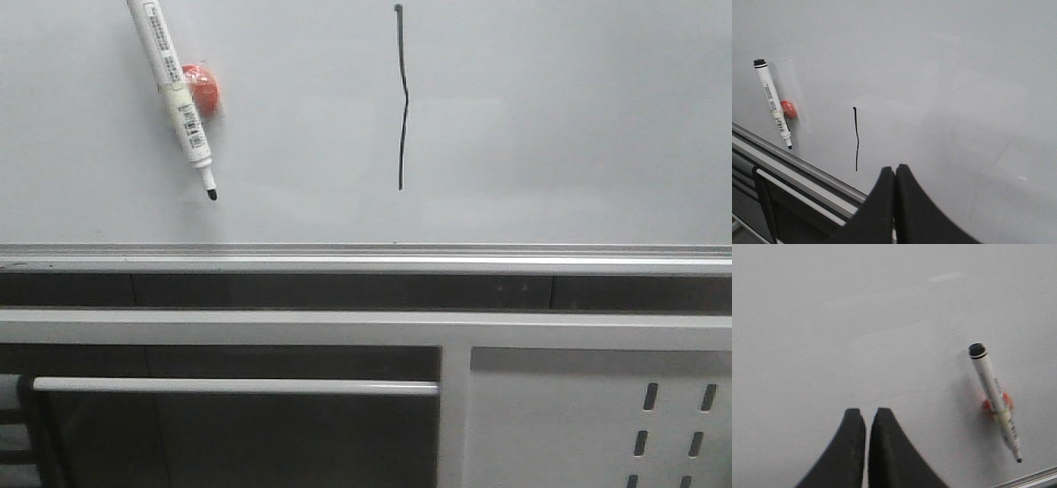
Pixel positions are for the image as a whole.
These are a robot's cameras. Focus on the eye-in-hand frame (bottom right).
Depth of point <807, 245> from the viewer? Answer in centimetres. 27.2
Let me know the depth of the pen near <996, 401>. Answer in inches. 14.0
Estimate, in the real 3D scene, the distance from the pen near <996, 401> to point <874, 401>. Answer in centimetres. 10.8
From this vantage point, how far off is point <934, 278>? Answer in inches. 12.2
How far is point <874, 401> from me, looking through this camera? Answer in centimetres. 34.6
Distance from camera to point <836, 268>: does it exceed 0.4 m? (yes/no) No
